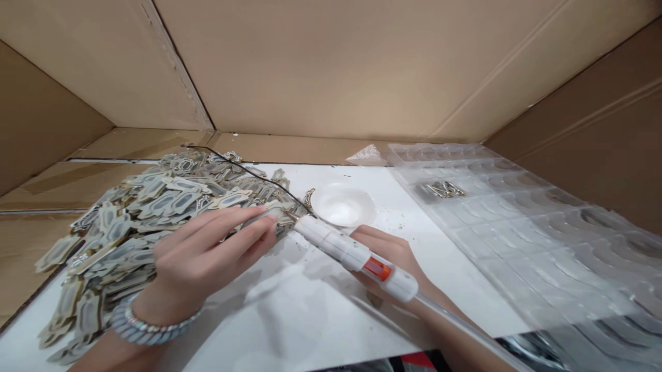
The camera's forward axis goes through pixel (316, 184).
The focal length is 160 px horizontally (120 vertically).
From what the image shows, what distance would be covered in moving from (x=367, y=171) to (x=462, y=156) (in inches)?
13.39

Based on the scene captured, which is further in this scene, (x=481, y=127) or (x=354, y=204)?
(x=481, y=127)

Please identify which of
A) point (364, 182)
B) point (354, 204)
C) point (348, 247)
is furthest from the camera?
point (364, 182)

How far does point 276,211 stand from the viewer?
179 mm

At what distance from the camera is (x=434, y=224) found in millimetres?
328

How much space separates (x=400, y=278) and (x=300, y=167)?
35.0 centimetres

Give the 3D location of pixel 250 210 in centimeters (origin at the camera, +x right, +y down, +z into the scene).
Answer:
(-6.2, 3.2, 15.2)

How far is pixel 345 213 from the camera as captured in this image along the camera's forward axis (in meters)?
0.30

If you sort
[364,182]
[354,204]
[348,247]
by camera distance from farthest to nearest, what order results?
[364,182] > [354,204] > [348,247]

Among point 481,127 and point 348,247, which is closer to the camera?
point 348,247

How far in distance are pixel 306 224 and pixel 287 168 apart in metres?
0.28

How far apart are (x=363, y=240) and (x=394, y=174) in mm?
327

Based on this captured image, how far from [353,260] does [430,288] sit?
0.11 meters

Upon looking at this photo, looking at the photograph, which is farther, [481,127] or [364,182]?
[481,127]

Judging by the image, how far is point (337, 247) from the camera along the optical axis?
130 mm

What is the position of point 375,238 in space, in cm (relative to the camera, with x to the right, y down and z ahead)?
(6.2, 7.6, 17.0)

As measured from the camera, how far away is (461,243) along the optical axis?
300mm

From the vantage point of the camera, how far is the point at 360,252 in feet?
0.42

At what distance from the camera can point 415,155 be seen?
0.47 meters

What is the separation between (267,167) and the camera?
1.297 feet

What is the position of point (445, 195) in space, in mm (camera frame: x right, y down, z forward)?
(279, 31, 350)

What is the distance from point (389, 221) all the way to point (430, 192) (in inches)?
5.25

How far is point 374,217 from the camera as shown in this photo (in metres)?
0.32
